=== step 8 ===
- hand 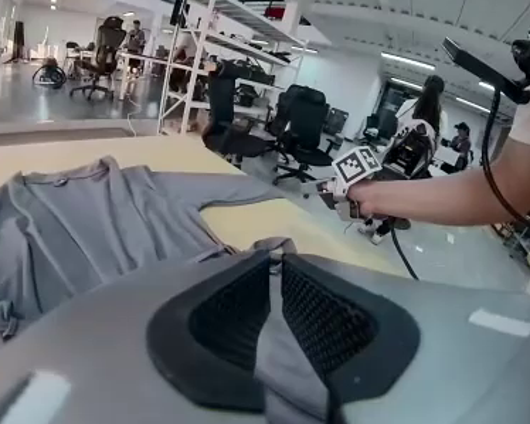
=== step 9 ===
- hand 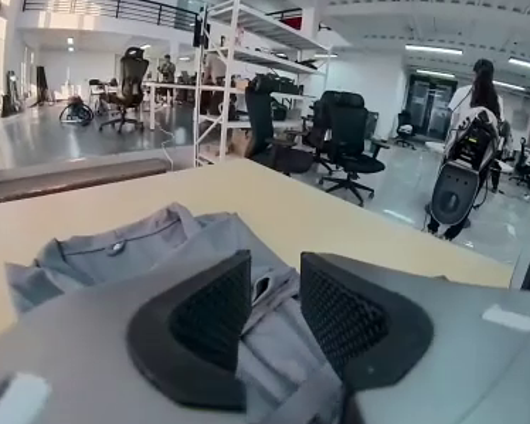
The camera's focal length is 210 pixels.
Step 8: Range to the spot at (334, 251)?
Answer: 0.5 m
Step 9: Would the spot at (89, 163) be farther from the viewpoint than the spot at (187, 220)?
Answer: yes
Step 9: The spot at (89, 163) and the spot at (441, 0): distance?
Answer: 5.1 m
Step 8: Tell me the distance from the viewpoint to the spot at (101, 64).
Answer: 2.1 m
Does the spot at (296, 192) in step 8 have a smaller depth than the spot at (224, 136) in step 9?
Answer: no
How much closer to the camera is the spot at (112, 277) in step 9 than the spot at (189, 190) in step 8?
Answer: 0.3 m
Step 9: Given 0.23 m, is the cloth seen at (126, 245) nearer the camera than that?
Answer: no
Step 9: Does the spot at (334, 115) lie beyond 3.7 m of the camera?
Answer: no
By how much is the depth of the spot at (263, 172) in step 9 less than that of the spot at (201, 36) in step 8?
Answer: 0.9 m
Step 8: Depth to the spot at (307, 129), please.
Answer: 2.4 m
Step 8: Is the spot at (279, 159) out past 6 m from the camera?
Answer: no
